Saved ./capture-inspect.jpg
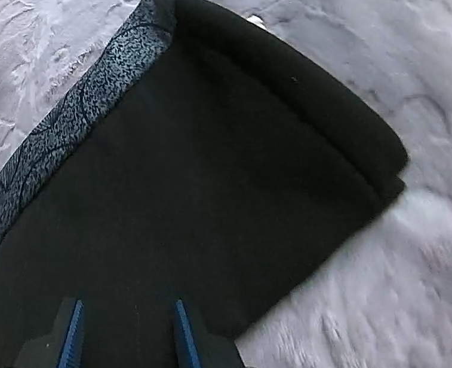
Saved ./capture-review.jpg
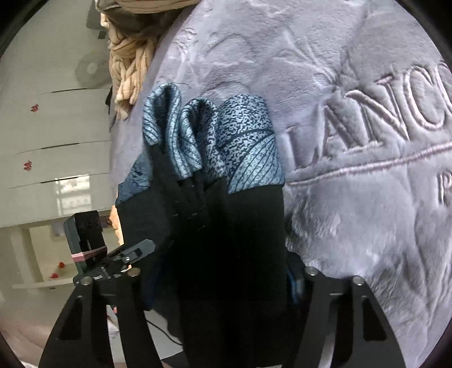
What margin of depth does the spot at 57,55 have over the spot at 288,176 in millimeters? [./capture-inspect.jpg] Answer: Roughly 70 millimeters farther from the camera.
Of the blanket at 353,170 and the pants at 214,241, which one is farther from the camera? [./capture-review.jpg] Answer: The pants, by depth.
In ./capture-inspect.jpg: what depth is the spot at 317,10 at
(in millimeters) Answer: I'd estimate 150 millimeters.
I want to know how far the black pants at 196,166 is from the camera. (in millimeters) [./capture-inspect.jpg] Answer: The depth is 152 millimeters.
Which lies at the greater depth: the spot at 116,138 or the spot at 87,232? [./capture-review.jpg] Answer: Probably the spot at 116,138.
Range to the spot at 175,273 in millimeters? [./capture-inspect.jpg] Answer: 148 millimeters or so.
